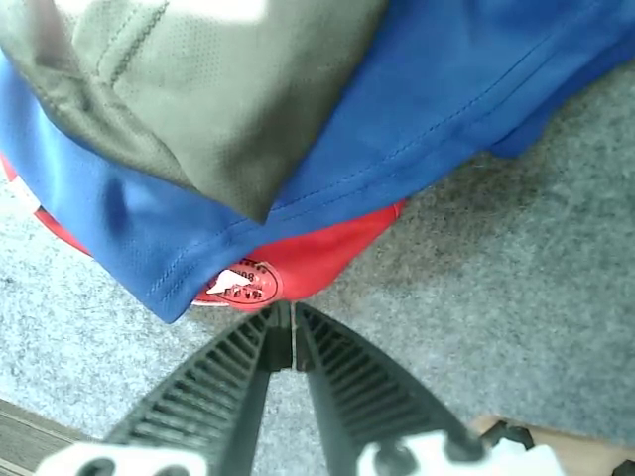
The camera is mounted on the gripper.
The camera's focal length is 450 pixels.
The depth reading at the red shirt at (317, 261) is two hundred two millimetres.
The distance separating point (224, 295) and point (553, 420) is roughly one hundred fifty-eight millimetres.
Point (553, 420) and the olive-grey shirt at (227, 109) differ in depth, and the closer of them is the olive-grey shirt at (227, 109).
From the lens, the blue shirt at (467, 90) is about one hundred forty-five millimetres away.
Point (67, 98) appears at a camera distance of one hundred forty-two millimetres.
